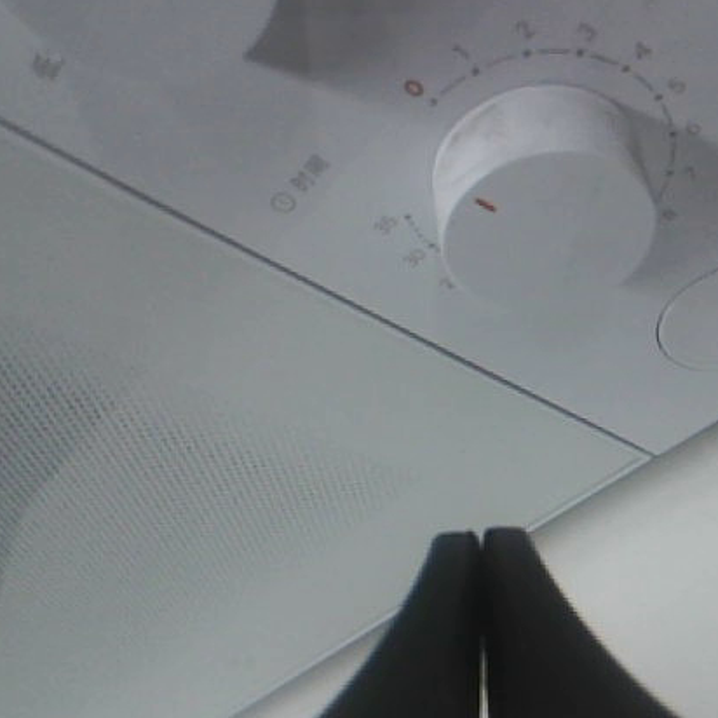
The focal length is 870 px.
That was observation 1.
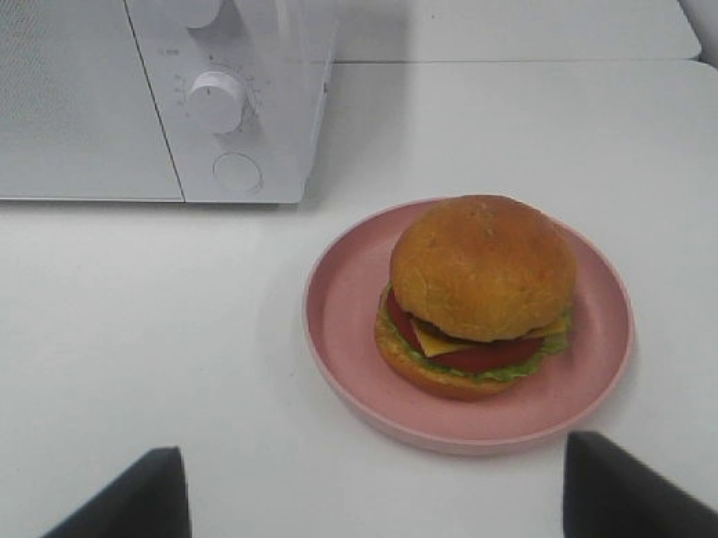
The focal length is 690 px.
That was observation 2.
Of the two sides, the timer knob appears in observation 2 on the left.
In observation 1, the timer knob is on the right.
